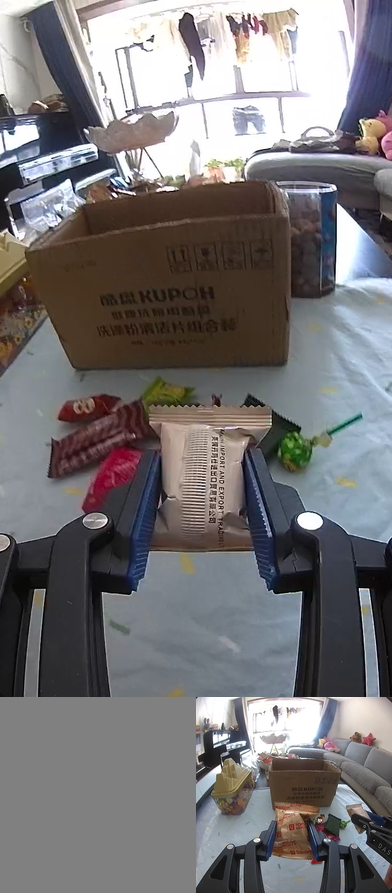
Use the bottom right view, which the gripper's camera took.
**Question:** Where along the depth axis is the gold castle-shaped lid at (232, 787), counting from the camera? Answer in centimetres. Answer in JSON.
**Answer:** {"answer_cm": 25.6}

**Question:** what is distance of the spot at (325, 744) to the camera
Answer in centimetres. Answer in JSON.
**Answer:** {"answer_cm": 213.8}

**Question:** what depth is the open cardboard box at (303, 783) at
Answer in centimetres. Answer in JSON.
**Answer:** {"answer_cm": 27.8}

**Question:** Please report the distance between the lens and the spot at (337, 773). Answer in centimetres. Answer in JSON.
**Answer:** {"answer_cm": 27.0}

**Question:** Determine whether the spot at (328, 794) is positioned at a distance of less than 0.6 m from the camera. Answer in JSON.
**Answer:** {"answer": true}

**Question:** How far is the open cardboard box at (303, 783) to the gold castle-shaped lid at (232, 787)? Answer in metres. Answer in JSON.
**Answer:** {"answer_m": 0.231}

